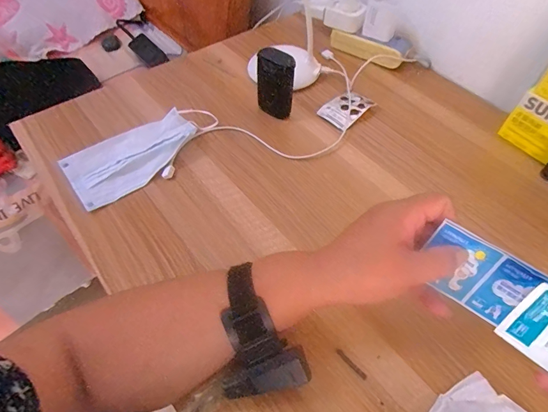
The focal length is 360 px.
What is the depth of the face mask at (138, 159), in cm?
47.6
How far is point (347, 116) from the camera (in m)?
0.542
